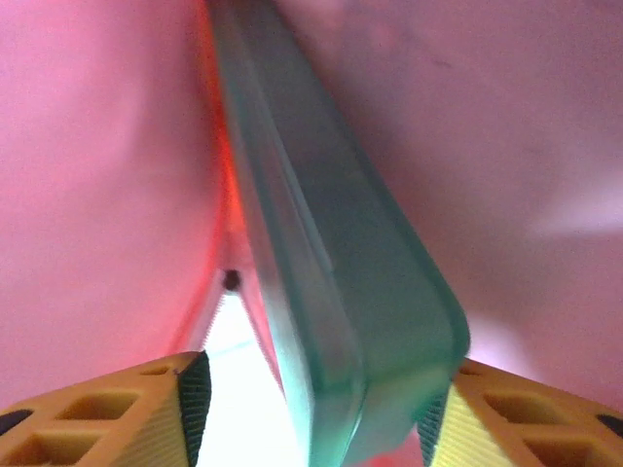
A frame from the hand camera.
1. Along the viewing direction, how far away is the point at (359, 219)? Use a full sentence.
Looking through the camera, the point at (359, 219) is about 7.8 cm away.
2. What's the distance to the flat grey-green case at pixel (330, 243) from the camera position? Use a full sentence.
The estimated depth of the flat grey-green case at pixel (330, 243) from the camera is 7.4 cm.
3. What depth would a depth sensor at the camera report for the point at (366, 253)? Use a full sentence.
The camera is separated from the point at (366, 253) by 7.4 cm.
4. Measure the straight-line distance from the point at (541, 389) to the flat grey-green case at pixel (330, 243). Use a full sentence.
The Euclidean distance from the point at (541, 389) to the flat grey-green case at pixel (330, 243) measures 4.8 cm.
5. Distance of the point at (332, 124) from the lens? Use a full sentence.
In camera coordinates, the point at (332, 124) has a depth of 9.6 cm.
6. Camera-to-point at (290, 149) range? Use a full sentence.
In camera coordinates, the point at (290, 149) has a depth of 8.9 cm.
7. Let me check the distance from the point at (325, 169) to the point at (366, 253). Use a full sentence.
As the crow flies, the point at (325, 169) to the point at (366, 253) is 2.3 cm.
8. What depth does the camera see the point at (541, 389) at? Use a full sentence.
Relative to the camera, the point at (541, 389) sits at a depth of 7.1 cm.
